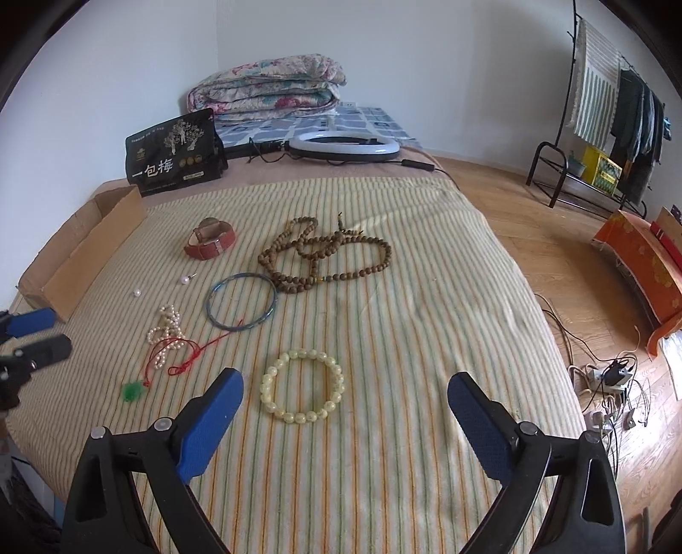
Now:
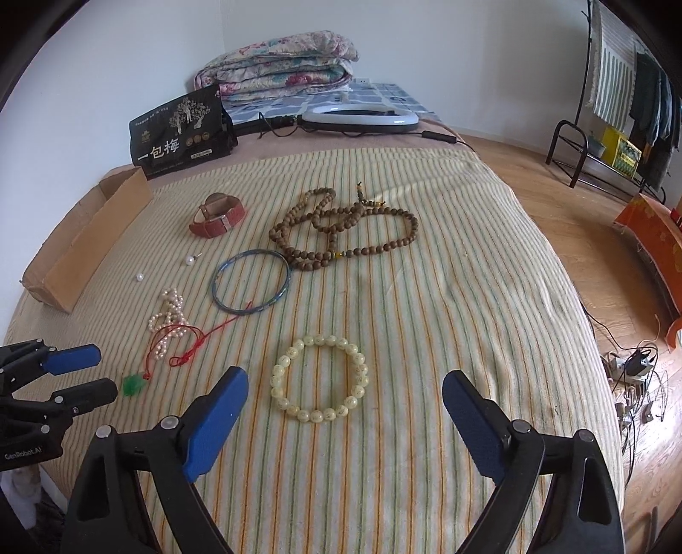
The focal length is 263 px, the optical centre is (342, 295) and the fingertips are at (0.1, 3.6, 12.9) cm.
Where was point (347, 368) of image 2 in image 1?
[326, 377]
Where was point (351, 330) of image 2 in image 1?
[329, 346]
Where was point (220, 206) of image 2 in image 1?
[213, 230]
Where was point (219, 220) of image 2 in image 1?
[212, 244]
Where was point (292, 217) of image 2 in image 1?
[278, 244]
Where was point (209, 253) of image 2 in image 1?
[203, 274]
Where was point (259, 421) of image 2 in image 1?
[250, 422]
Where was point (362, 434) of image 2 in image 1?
[339, 433]
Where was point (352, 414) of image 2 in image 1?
[330, 416]
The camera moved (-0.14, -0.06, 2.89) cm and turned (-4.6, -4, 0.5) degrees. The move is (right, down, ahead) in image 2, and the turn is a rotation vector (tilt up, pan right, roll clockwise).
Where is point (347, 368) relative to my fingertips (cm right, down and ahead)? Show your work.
In image 1: (326, 377)
Lens distortion: too large to triangulate
Estimated depth ≈ 16.4 cm
Right of the camera = (x - centre x) * depth / focal length = (347 - 342) * 16.4 / 263 = 0.3 cm
Down from the camera = (y - centre y) * depth / focal length = (368 - 295) * 16.4 / 263 = 4.6 cm
From the fingertips = (right, down, depth) - fingertips = (0.3, 4.6, 16.4) - (0.1, 3.6, 12.9) = (0.2, 1.0, 3.5) cm
Is that point where the fingertips would close? no
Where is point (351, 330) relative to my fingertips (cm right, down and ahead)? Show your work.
In image 1: (329, 346)
Lens distortion: small
With the camera's turn undone = (329, 346) rotated by (4.6, 4, -0.5) degrees = (348, 324)
Parallax in y = 324 - 330 = -6 px, too small to triangulate
Estimated depth ≈ 18.0 cm
Right of the camera = (x - centre x) * depth / focal length = (351 - 342) * 18.0 / 263 = 0.6 cm
Down from the camera = (y - centre y) * depth / focal length = (330 - 295) * 18.0 / 263 = 2.4 cm
From the fingertips = (right, down, depth) - fingertips = (0.6, 2.4, 18.0) - (0.1, 3.6, 12.9) = (0.5, -1.2, 5.1) cm
Is that point where the fingertips would close? no
